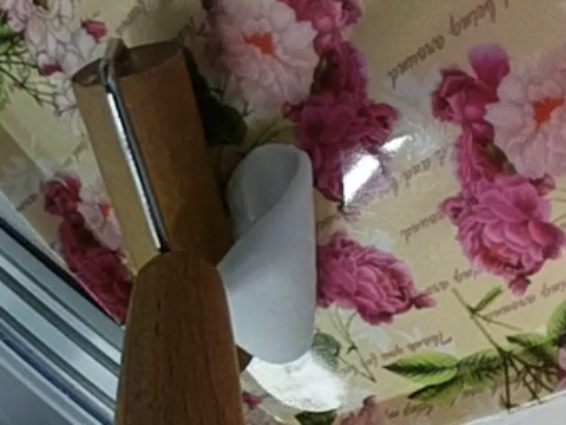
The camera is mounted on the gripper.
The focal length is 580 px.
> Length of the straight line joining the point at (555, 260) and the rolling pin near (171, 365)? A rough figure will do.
0.11 meters
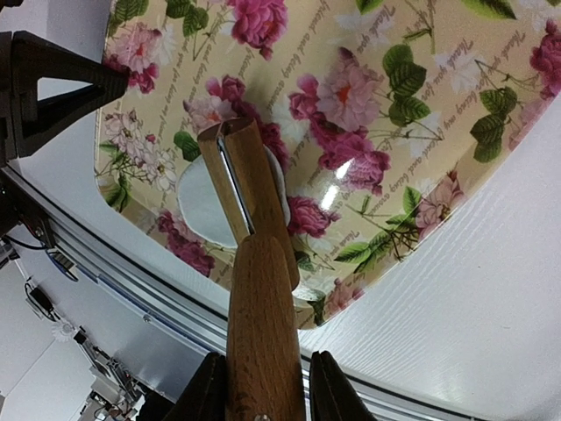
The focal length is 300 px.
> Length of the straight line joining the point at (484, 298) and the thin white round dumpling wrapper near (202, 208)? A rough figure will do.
0.19 meters
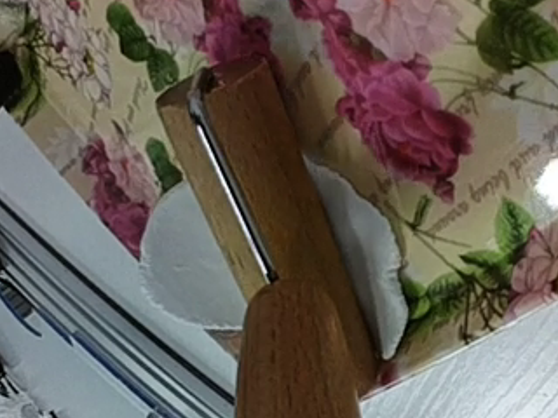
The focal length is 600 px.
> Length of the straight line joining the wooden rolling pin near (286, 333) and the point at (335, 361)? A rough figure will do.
0.01 meters
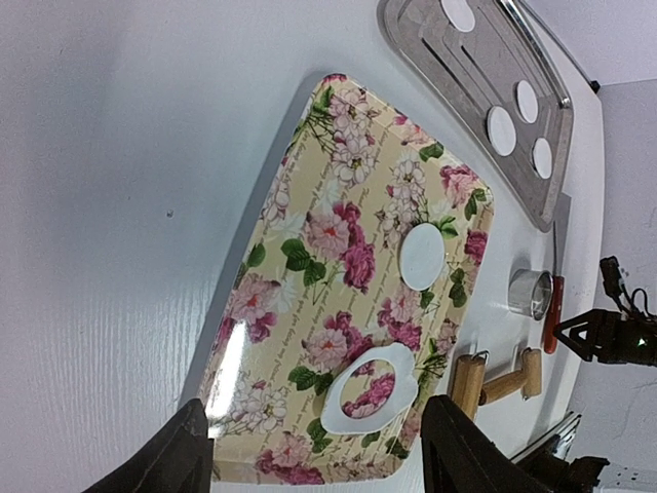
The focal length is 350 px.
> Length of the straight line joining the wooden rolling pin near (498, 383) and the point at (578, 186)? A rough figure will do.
0.37 meters
